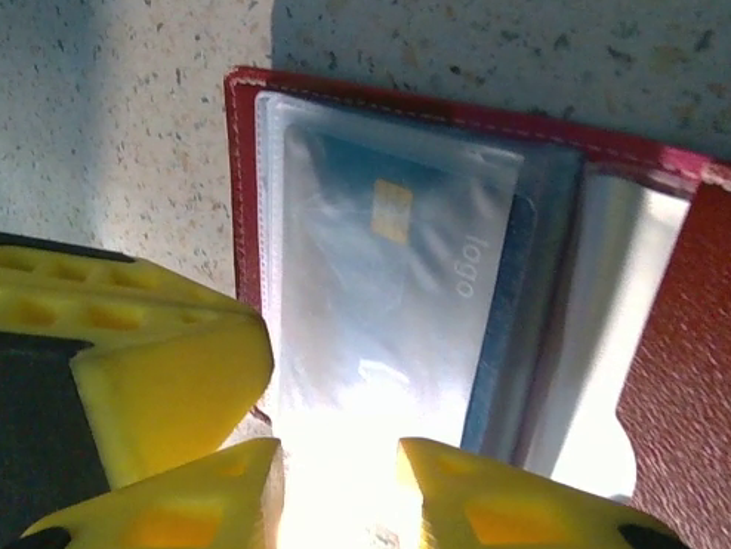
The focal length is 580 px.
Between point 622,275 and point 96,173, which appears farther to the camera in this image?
point 96,173

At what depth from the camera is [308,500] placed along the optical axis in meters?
0.187

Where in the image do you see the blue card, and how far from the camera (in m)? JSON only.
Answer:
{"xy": [403, 277], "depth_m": 0.109}

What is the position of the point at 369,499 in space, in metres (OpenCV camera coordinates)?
(0.001, 0.059, 0.156)

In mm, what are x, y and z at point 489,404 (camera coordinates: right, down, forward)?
(22, 24, 108)

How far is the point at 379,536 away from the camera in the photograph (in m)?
0.168

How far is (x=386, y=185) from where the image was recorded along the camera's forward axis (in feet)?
0.342

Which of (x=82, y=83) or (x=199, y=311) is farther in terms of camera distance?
(x=82, y=83)

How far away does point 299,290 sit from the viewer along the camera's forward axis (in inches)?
5.18

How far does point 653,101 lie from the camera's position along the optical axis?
0.085 m

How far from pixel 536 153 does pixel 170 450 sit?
75 millimetres

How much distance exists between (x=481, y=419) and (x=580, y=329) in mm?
26

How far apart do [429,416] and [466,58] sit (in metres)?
0.069

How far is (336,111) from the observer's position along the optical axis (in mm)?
107

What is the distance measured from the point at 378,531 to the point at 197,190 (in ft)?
0.367

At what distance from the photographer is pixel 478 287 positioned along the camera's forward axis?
0.100m

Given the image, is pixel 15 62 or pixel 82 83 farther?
pixel 15 62

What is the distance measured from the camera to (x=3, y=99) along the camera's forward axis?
0.248 m
